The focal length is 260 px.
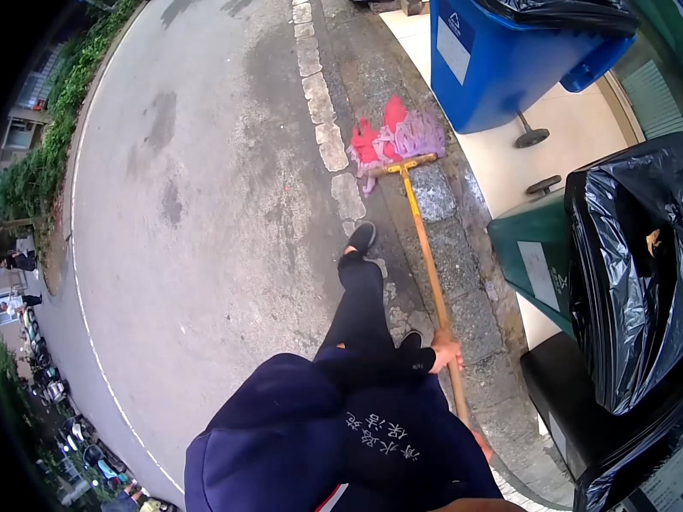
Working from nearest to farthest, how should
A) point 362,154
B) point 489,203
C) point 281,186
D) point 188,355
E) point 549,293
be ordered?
point 549,293 → point 489,203 → point 362,154 → point 281,186 → point 188,355

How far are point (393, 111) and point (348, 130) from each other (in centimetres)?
28.0

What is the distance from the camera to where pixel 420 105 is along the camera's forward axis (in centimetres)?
112.1

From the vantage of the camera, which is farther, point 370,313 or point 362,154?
point 362,154

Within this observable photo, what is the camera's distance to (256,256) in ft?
4.665

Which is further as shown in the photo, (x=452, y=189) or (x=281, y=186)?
(x=281, y=186)

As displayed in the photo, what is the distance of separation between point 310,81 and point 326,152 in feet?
1.849

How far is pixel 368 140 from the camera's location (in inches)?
47.63

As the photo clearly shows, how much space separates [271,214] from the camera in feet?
4.608

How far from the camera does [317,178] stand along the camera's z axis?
1344mm

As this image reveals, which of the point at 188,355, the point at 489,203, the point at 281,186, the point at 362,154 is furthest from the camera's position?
the point at 188,355

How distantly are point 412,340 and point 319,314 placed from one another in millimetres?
490

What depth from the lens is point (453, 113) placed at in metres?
0.934

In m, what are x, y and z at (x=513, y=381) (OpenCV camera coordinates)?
(0.926, 0.700, 1.094)

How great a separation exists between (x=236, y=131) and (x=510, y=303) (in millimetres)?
1915

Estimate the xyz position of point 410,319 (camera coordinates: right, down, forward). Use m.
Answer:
(0.339, 0.316, 1.238)

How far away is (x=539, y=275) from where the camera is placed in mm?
584

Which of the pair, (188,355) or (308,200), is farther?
(188,355)

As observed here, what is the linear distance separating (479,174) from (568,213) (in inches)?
34.26

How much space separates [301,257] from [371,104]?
87.9 centimetres

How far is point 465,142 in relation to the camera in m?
1.023

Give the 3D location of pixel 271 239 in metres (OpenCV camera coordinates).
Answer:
(-0.386, -0.092, 1.402)

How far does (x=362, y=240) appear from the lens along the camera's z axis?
3.903 feet
